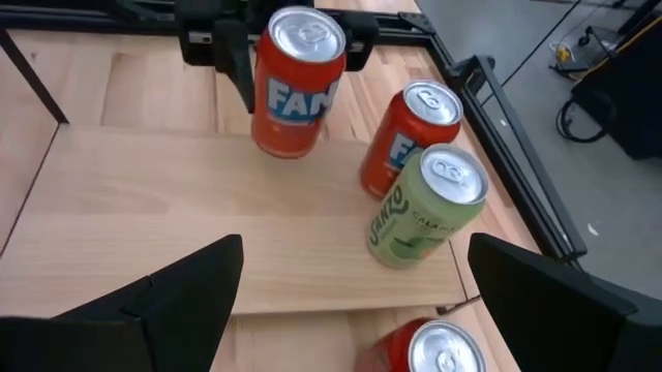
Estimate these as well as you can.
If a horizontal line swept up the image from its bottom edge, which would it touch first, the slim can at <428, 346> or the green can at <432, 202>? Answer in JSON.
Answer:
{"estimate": "the slim can"}
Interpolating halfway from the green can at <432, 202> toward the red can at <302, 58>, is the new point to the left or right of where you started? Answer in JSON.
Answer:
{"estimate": "left"}
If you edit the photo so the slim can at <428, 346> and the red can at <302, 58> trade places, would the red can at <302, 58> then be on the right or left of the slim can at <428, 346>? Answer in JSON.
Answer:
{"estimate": "right"}
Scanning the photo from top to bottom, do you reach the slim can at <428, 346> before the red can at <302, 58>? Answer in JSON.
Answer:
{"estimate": "no"}
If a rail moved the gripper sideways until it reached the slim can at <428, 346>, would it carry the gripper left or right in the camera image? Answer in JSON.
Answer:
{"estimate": "right"}
